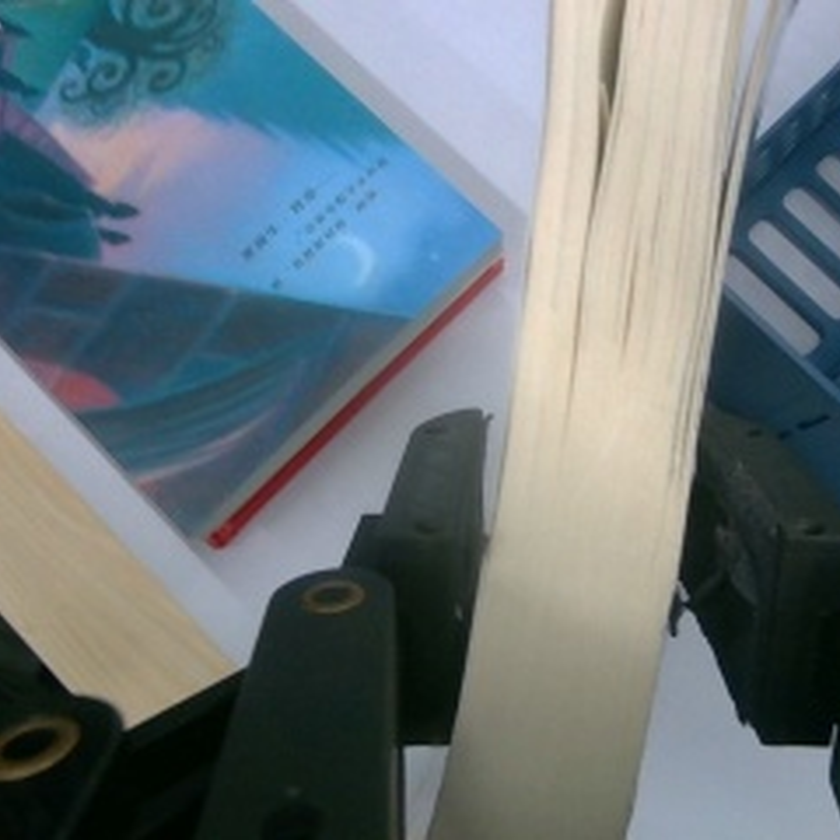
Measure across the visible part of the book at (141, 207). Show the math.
Actual span ≈ 16.9 cm
Edge pixels: (4, 345), (304, 45)
Span in the image = sqrt((304 - 4)^2 + (345 - 45)^2) = 424 px
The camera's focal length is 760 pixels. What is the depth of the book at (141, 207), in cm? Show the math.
Distance = focal length * actual span / span in the image = 760 * 16.9 / 424 = 30.3 cm
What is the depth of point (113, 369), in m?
0.292
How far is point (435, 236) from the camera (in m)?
0.299
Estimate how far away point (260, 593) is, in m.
0.325
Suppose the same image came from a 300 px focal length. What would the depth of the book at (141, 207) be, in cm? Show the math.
Distance = focal length * actual span / span in the image = 300 * 16.9 / 424 = 12.0 cm
